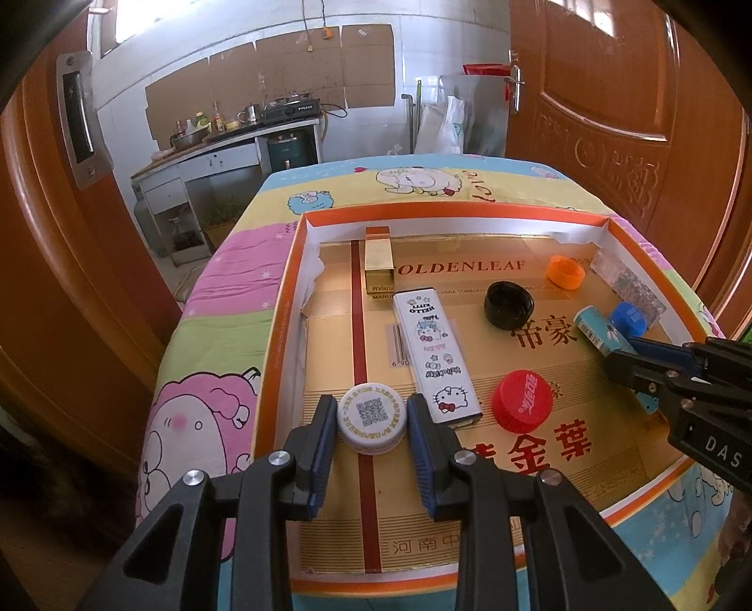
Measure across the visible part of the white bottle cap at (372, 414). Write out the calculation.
Physical size: about 3.1 cm
Edge pixels: (372, 382), (372, 455)
Size in the image = 455 - 382 = 73 px
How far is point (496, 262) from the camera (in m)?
0.201
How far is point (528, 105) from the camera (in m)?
0.632
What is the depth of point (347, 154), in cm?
173.1
